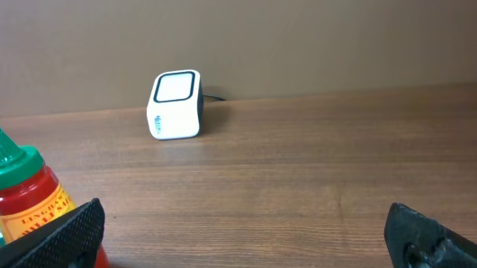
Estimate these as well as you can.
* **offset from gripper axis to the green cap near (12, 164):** 0.166 m to the left, then 0.049 m down
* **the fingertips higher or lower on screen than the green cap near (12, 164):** lower
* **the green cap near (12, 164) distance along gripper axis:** 0.097 m
